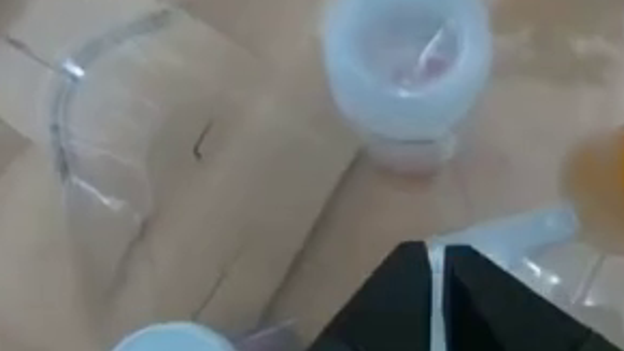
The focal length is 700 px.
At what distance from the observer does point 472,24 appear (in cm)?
12.8

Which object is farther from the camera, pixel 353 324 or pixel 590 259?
pixel 590 259

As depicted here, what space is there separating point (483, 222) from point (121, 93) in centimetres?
11.1

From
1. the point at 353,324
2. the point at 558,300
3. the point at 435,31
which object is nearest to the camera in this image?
the point at 353,324

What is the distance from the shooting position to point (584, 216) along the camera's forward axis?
0.183 m

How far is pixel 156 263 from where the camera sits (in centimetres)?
20.0

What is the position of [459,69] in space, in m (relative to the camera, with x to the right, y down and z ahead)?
(0.028, -0.020, 0.128)

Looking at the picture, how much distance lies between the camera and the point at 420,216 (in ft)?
0.623

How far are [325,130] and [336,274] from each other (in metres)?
0.040

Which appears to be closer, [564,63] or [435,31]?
[435,31]

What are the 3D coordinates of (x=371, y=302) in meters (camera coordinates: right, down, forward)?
(0.007, 0.015, 0.083)

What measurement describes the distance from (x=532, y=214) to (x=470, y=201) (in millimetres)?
17

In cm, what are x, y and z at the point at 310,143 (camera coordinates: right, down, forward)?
(0.0, -0.9, 19.8)

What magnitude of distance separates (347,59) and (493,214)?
78mm

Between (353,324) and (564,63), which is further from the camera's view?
(564,63)

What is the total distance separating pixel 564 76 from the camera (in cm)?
18.9

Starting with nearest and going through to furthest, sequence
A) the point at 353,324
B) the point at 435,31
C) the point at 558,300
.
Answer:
the point at 353,324
the point at 435,31
the point at 558,300

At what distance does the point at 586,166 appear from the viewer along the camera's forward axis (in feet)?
0.605

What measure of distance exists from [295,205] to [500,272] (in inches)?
4.23

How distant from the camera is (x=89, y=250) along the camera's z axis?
20.4 cm

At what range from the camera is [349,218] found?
0.633ft

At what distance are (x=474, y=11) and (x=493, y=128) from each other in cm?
6.7

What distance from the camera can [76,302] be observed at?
7.95 inches
